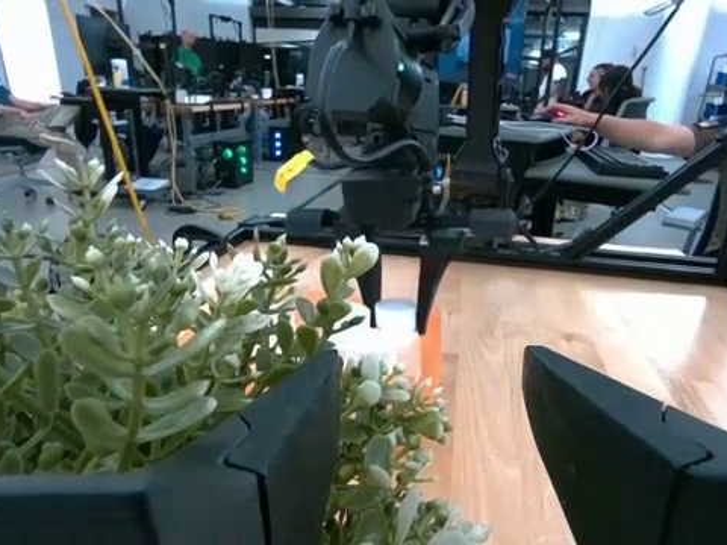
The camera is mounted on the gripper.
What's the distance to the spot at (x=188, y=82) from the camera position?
401.8 cm.
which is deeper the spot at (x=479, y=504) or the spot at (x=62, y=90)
The spot at (x=62, y=90).
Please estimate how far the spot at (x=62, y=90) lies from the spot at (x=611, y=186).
401.2 cm.
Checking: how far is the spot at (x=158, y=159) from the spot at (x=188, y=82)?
68.4 cm.
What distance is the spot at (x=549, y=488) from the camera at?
30.7 cm.
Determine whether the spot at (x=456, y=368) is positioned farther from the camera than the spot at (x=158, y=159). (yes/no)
No.
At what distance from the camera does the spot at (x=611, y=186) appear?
98.7 cm.
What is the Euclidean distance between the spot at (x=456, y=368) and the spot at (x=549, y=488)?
14.6 cm.
